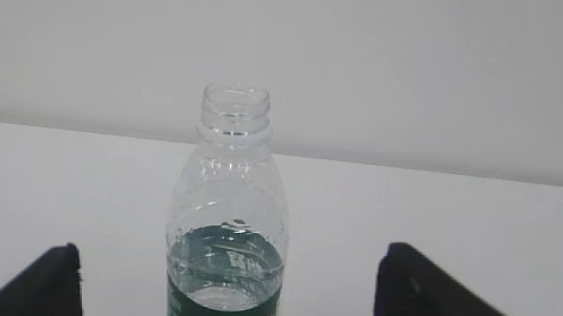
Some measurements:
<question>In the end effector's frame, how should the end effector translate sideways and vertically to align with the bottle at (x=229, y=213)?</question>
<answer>Right: 0.004 m, then down: 0.054 m</answer>
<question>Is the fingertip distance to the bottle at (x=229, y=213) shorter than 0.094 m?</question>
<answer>No</answer>
